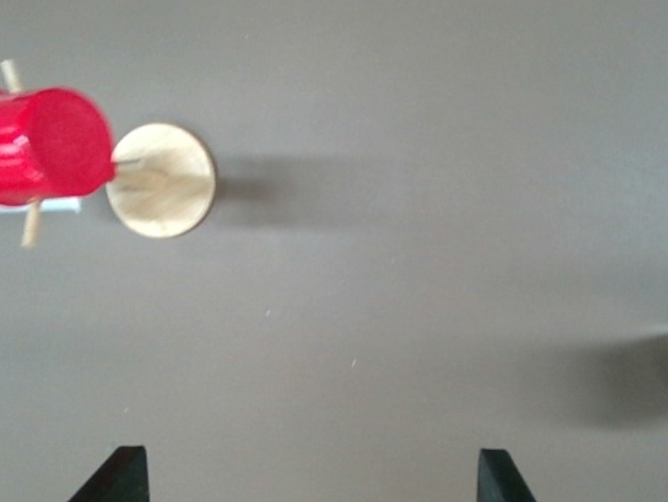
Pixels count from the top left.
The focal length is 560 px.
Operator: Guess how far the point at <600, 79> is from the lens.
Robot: 22 in
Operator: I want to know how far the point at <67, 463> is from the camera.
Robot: 26 in
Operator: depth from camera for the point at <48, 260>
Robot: 26 in
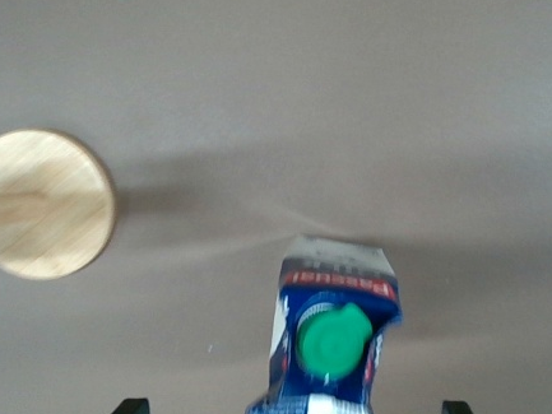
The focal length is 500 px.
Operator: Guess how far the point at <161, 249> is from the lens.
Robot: 17 in
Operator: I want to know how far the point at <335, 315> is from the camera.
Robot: 9 in
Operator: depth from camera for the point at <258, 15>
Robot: 16 in
